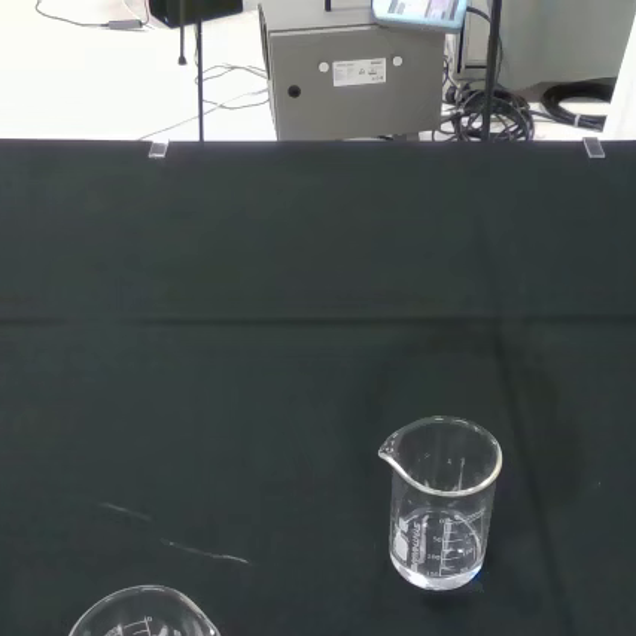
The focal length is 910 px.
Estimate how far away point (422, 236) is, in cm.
90.6
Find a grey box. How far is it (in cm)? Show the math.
Location: (349, 67)
Edge pixels: (267, 70), (443, 70)
Size in the image = 443 - 267 = 176 px
True size ≈ 43.4 cm
Distance = focal length × true size / size in the image = 910 × 43.4 / 176 = 224.4 cm
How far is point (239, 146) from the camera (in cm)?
103.8
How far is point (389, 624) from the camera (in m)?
0.57
